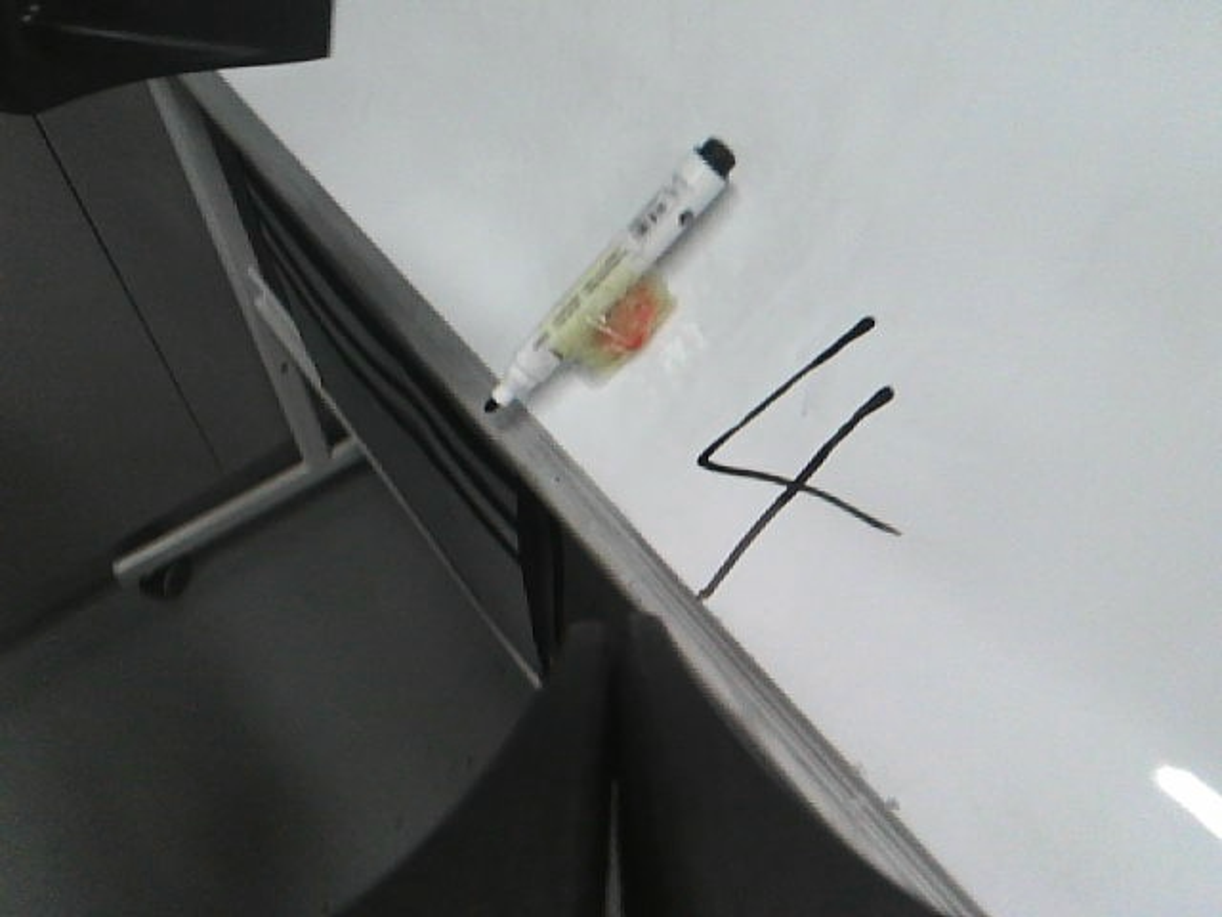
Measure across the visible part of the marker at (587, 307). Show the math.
Actual size ~ 12.7 cm
Endpoints: (505, 404), (724, 146)
Apparent size = sqrt((724 - 505)**2 + (404 - 146)**2) = 338 px
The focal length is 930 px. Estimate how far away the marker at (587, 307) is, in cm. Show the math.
Distance = focal length * actual size / apparent size = 930 * 12.7 / 338 = 34.9 cm
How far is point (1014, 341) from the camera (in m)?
0.274
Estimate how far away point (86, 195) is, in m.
0.913
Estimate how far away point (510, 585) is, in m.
0.663
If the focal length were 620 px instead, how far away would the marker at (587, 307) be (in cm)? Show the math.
Distance = focal length * actual size / apparent size = 620 * 12.7 / 338 = 23.3 cm
